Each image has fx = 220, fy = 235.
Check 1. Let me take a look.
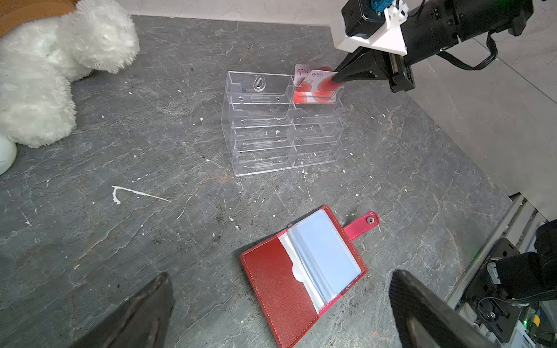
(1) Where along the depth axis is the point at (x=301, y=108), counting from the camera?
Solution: 36.5 centimeters
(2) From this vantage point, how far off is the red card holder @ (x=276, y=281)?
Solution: 27.4 centimeters
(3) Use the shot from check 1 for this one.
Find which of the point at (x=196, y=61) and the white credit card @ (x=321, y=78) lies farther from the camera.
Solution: the point at (x=196, y=61)
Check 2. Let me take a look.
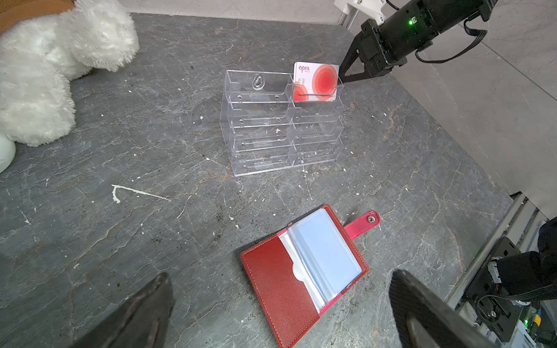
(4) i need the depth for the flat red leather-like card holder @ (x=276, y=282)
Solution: 27.2 centimeters
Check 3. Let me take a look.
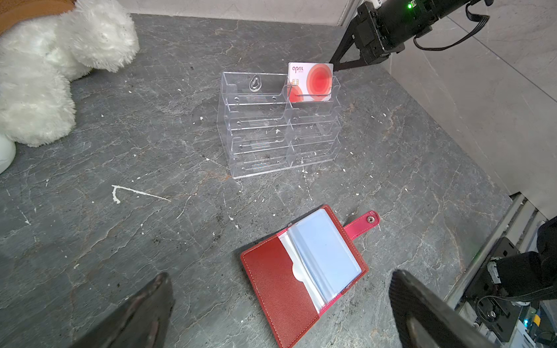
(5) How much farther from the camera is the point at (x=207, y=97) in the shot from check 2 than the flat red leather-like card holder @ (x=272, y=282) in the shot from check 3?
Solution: 12.6 centimeters
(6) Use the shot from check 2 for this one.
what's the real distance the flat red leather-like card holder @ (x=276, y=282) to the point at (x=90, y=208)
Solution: 22.7 centimeters
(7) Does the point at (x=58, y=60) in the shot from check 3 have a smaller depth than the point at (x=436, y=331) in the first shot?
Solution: no
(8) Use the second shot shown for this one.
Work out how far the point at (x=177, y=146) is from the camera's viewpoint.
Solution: 33.1 centimeters
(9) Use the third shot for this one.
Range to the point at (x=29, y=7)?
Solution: 25.9 centimeters
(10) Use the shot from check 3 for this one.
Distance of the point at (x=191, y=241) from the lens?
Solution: 27.6 centimeters
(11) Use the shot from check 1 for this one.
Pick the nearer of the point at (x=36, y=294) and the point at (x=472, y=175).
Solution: the point at (x=36, y=294)
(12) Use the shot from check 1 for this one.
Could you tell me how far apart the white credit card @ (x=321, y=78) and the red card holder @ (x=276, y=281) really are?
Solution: 29.2 centimeters
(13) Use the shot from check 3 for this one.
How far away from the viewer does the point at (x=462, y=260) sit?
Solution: 39.2 centimeters
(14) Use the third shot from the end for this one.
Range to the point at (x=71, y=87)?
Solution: 32.8 centimeters
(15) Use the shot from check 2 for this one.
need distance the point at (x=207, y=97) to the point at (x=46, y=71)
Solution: 20.0 centimeters
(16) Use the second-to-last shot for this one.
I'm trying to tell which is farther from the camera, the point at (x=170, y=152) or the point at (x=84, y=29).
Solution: the point at (x=170, y=152)
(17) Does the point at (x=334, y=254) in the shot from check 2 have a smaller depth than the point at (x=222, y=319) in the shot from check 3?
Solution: no
